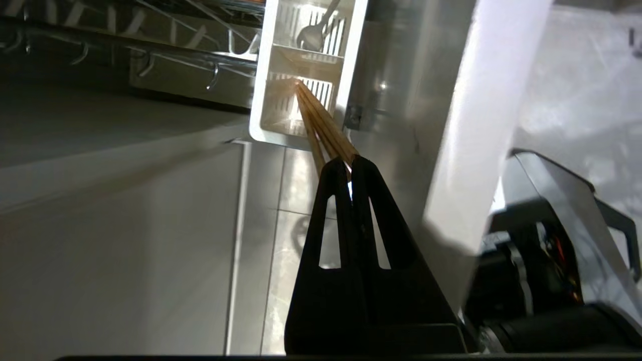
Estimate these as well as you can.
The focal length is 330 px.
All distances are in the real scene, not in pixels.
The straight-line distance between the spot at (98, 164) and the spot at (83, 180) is 1.5 cm.
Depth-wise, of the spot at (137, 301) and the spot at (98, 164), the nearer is the spot at (98, 164).
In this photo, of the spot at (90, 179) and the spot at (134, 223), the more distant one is the spot at (134, 223).
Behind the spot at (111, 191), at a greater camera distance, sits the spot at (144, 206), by 3.7 cm.
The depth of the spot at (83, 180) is 19.7 cm.
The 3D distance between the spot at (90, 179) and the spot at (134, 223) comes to 5.6 cm.
